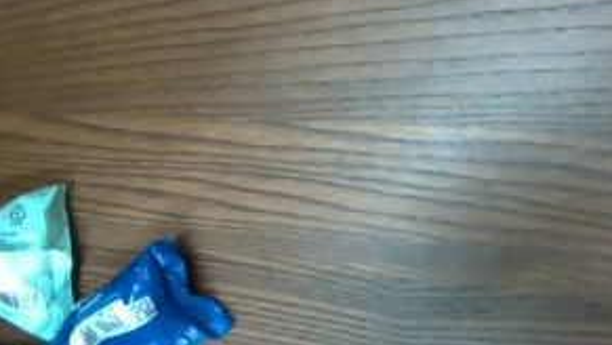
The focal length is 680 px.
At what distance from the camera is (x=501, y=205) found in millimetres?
313

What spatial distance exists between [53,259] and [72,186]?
43mm

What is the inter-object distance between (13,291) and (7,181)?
0.070 m

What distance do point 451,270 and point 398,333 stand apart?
40mm

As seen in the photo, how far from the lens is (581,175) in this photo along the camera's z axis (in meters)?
0.302

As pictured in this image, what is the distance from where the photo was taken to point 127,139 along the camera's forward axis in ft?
1.212

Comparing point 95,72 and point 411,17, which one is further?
point 95,72

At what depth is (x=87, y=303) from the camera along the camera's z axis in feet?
1.115

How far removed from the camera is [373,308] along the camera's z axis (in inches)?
13.16

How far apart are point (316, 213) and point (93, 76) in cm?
14.7

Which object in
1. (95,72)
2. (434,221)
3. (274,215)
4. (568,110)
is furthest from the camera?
(95,72)

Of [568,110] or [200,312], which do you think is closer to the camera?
[568,110]

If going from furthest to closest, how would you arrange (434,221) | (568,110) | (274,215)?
(274,215), (434,221), (568,110)

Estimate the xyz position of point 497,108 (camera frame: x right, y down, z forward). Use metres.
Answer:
(0.087, -0.029, 0.310)

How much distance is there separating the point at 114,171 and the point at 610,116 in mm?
250

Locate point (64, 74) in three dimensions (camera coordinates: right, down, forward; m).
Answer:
(-0.136, -0.055, 0.379)

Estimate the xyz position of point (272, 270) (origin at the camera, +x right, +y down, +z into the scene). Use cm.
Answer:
(-1.7, 5.0, 34.9)

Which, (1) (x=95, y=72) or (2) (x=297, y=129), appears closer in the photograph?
(2) (x=297, y=129)

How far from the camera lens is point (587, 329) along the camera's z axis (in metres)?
0.305

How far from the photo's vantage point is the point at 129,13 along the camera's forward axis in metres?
0.364

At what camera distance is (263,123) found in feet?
1.131

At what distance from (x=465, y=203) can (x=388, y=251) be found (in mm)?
44

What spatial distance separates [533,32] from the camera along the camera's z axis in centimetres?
30.3
